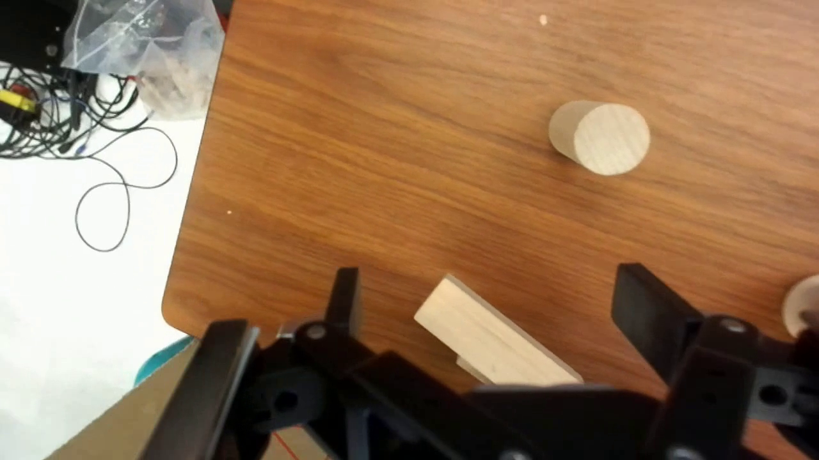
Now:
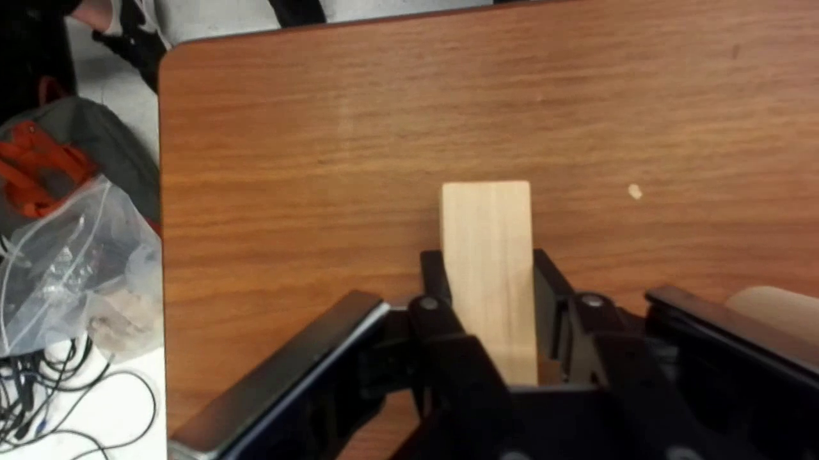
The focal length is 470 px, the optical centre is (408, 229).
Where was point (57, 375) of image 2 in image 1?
[102, 113]
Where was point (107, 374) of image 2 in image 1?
[144, 126]
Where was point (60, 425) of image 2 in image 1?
[96, 154]
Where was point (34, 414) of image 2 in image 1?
[77, 137]
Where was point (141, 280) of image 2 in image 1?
[193, 53]
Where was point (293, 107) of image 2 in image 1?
out of view
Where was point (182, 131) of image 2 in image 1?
out of view
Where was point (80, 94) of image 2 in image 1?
out of view
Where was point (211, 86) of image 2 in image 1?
out of view
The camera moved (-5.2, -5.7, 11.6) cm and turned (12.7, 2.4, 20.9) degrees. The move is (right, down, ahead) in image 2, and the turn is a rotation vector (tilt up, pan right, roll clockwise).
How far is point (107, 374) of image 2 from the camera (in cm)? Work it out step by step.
In image 1: (144, 126)
Lens distortion: small
Without the rotation = (144, 126) rotated by (-12.7, -2.4, -20.9) degrees = (117, 335)
Disparity in y = 335 - 374 = -39 px
Pixels from centre = 335 - 229 = 106 px
Depth = (focal length * move down - pixels from centre * move ahead) / disparity = (470 * (-5.7) - 106 * 11.6) / (-39) = (-2679 - 1229.6) / (-39) = -3908.6 / (-39) = 100.2 cm
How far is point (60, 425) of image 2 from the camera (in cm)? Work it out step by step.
In image 1: (96, 154)
Lens distortion: small
Without the rotation = (96, 154) rotated by (-12.7, -2.4, -20.9) degrees = (74, 381)
Disparity in y = 381 - 425 = -44 px
Pixels from centre = 381 - 229 = 152 px
Depth = (focal length * move down - pixels from centre * move ahead) / disparity = (470 * (-5.7) - 152 * 11.6) / (-44) = (-2679 - 1763.2) / (-44) = -4442.2 / (-44) = 101.0 cm
